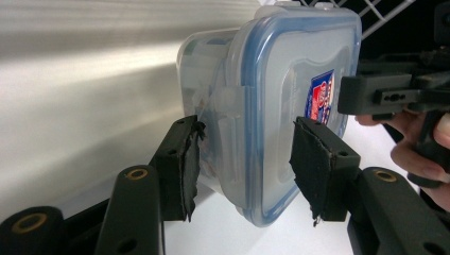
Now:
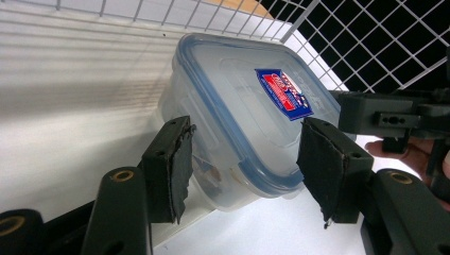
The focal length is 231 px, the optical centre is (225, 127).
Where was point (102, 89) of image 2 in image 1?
[55, 41]
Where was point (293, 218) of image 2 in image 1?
hidden
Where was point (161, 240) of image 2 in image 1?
hidden
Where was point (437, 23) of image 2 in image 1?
out of view
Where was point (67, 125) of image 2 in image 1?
[22, 74]
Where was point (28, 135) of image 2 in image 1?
out of view
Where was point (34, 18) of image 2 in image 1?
out of view
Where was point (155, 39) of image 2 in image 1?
out of view
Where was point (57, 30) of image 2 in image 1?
out of view
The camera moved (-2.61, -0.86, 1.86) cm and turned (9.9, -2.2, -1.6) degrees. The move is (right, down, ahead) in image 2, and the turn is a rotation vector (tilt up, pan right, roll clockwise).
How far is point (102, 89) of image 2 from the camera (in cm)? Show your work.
Same point in image 1: (55, 41)
Lens distortion: small
Corrected for the turn = (55, 41) rotated by (-9.9, 2.2, 1.6) degrees = (78, 82)
Shift in x = 78 - 102 = -24 px
Pixels from centre = 78 - 225 = -147 px
Depth = (focal length · move right - pixels from centre · move ahead) / shift = (231 · (-2.61) - (-147) · 1.86) / (-24) = (-602.91 - (-273.42)) / (-24) = -329.49 / (-24) = 13.7 cm
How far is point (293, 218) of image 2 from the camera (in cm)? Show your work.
Same point in image 1: hidden, so can't triangulate
Depth ≈ 18.0 cm
